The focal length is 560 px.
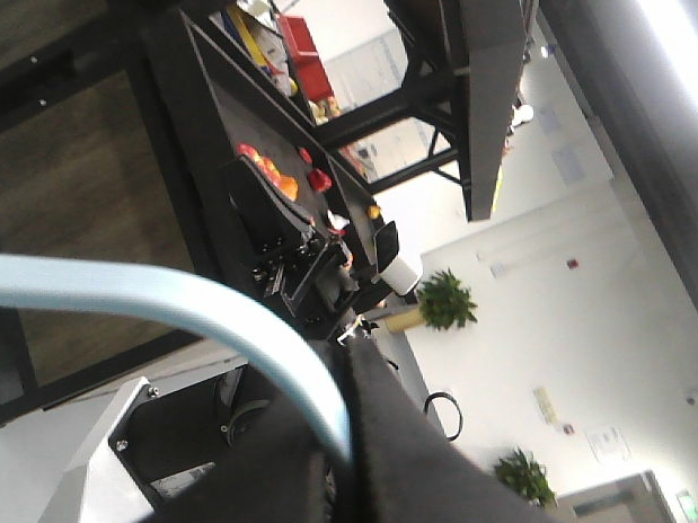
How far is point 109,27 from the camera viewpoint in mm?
1219

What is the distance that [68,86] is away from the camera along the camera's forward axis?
1254 millimetres

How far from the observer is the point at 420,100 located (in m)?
2.158

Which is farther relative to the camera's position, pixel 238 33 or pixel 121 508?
pixel 238 33

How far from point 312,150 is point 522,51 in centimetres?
129.0

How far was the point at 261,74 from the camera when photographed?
1728 millimetres

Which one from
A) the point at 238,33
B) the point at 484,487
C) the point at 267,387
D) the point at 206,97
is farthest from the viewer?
the point at 238,33

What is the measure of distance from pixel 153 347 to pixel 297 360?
1.154 meters

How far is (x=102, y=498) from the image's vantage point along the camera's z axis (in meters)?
0.401

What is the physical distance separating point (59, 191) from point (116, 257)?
0.694 feet

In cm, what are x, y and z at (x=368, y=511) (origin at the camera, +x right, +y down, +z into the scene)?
(0.2, 3.2, 7.4)

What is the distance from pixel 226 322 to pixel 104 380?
4.140ft

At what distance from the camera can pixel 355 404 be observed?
0.096 metres

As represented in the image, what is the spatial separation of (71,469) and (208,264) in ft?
2.497

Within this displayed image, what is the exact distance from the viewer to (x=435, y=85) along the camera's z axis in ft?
6.914

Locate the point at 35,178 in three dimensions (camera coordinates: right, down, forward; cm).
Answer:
(-71.6, -19.0, 126.2)

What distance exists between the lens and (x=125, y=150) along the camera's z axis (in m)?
1.220

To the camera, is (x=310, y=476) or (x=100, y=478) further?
(x=100, y=478)

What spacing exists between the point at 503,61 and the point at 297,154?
1143 mm

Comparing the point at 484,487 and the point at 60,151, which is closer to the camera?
the point at 484,487

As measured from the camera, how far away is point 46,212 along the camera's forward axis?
4.110 feet

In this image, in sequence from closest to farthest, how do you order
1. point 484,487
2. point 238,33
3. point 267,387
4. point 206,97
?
point 484,487, point 267,387, point 206,97, point 238,33

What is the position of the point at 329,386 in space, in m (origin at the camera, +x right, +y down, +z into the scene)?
(-0.003, 0.021, 0.096)
